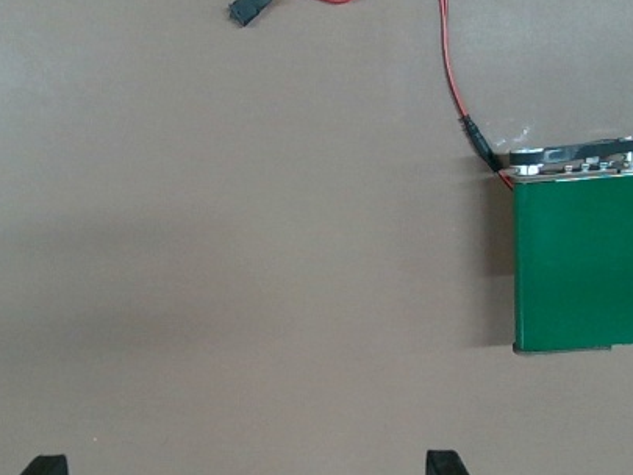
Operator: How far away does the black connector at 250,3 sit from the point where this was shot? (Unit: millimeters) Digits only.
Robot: 526
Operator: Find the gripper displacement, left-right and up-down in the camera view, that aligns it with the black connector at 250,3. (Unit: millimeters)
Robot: left 24; up 233
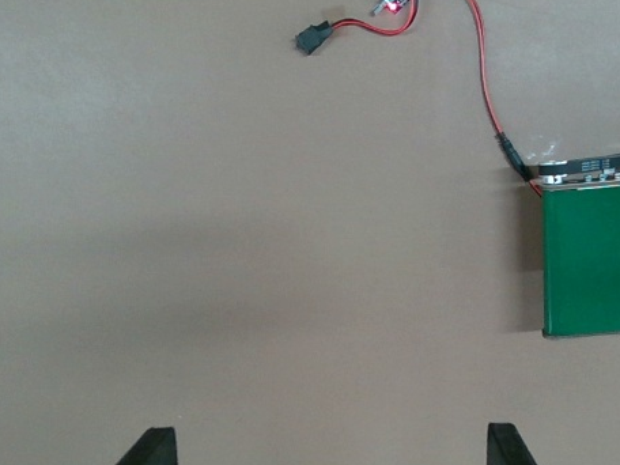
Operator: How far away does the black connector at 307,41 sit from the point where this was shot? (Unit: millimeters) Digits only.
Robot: 526
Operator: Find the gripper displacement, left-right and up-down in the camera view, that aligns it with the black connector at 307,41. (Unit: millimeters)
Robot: left 51; up 227
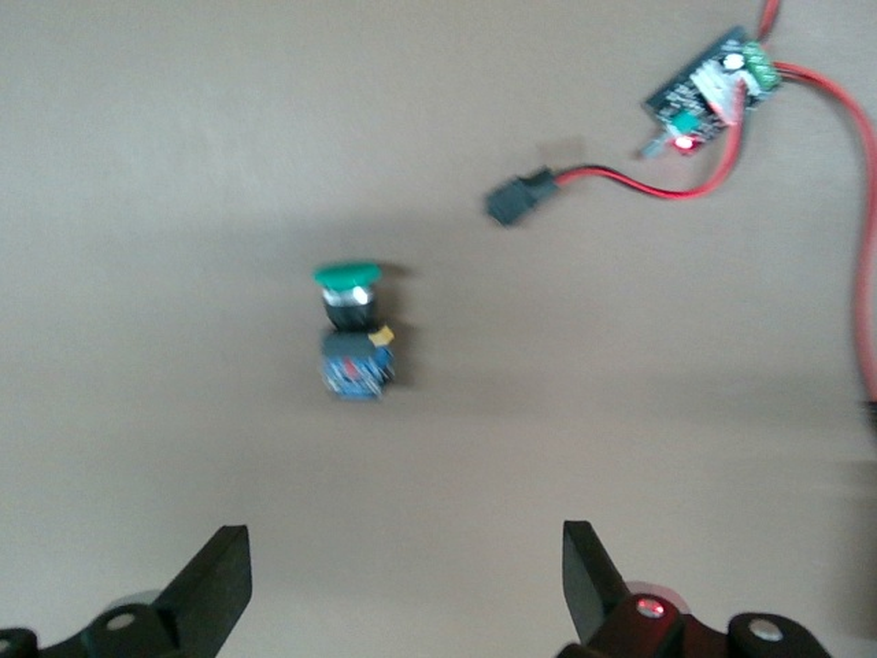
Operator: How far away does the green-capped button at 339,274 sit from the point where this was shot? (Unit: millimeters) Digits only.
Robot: 303
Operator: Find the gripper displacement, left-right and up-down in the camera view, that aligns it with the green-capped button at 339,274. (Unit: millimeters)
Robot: left 49; up 84
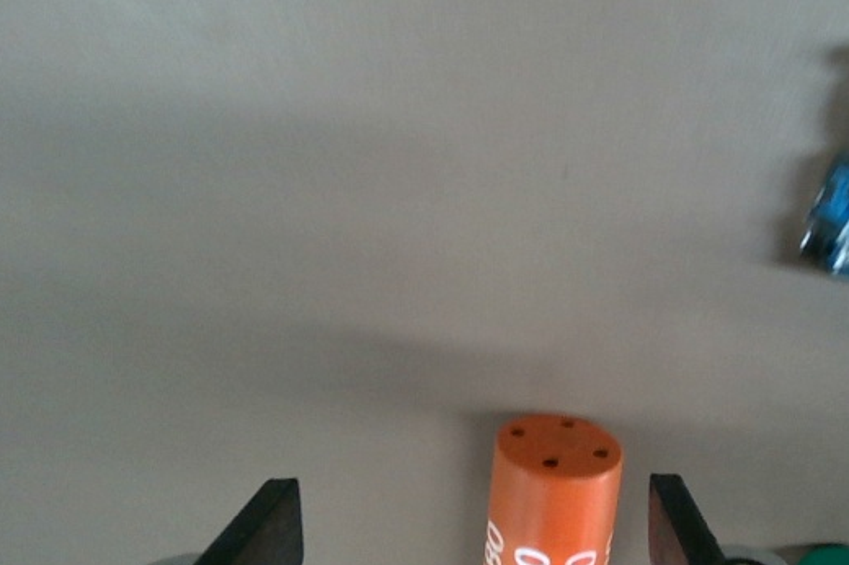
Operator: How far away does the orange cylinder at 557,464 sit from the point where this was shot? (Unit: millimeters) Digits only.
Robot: 209
